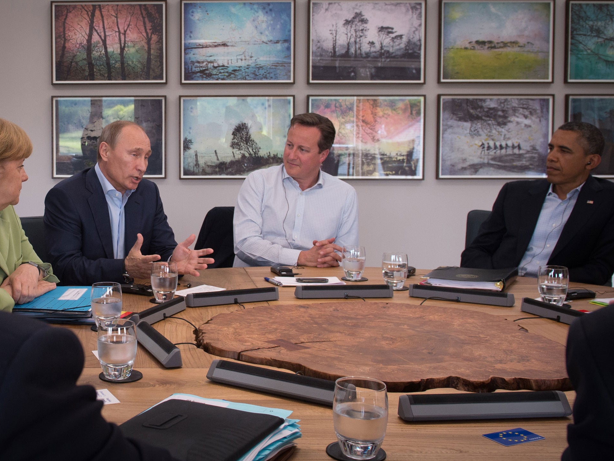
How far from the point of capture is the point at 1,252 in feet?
6.57

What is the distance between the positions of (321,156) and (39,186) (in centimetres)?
246

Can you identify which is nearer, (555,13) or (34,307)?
(34,307)

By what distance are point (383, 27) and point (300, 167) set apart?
1619 millimetres

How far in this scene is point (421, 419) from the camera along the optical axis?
103cm

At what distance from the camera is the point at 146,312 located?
166 centimetres

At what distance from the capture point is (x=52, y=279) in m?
2.20

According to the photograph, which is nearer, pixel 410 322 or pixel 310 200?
pixel 410 322

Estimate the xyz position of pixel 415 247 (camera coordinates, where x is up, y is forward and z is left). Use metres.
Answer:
(-0.14, 4.51, -0.90)

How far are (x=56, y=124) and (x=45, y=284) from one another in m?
2.78

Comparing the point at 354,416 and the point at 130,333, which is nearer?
the point at 354,416

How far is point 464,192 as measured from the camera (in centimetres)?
443

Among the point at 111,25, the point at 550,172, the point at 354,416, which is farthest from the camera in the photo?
the point at 111,25

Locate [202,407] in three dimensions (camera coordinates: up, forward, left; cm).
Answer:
(-32, 96, 19)

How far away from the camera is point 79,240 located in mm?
2620

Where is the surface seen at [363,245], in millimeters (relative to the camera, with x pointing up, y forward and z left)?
(-125, 4403, -463)

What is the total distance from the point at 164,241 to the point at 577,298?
2.07 meters

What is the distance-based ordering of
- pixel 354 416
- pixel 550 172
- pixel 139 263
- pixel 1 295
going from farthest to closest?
pixel 550 172
pixel 139 263
pixel 1 295
pixel 354 416

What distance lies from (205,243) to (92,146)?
1.54m

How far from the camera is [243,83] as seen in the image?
4.29 m

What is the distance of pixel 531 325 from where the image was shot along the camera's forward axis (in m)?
1.75

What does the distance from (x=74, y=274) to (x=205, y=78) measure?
7.61ft

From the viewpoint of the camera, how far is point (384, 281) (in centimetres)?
249
